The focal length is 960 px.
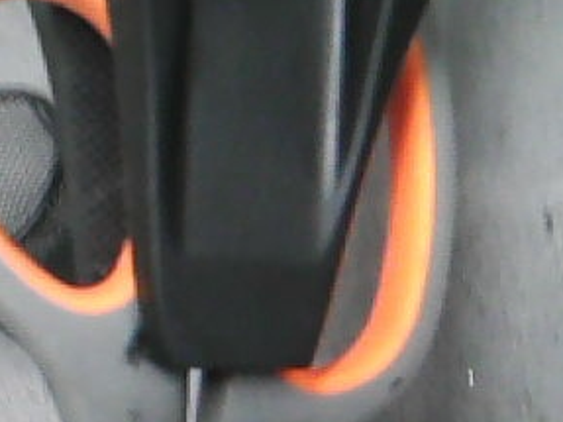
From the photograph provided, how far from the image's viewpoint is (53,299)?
0.10 metres

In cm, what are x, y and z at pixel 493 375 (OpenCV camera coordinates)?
(7.7, 6.1, 36.3)

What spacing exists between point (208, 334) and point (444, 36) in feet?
1.23

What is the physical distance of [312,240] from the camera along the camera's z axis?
115 millimetres

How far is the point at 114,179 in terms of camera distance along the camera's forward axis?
0.12 meters

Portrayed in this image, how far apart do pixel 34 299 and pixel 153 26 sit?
31 millimetres

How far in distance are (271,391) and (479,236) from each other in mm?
290

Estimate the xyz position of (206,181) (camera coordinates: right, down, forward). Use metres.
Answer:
(-0.008, -0.003, 0.109)

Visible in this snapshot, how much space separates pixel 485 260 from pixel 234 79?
294 mm

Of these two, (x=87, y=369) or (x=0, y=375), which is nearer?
(x=87, y=369)

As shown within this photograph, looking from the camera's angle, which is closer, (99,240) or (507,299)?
(99,240)

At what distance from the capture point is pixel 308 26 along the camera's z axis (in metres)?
0.11

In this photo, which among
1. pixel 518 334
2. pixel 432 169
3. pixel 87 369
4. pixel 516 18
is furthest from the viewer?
pixel 516 18

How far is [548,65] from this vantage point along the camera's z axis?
42.9cm

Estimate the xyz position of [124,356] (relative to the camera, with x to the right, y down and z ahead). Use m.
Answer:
(-0.017, 0.016, 0.106)

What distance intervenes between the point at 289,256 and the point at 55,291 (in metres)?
0.03

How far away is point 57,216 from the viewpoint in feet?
1.26

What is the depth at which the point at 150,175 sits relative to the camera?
0.347 ft

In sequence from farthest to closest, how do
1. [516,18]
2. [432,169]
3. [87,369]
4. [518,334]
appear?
[516,18], [518,334], [432,169], [87,369]

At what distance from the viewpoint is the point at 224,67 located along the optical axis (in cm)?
10.9

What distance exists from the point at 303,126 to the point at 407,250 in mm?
30

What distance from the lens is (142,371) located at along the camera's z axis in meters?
0.11

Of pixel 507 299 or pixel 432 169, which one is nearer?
pixel 432 169
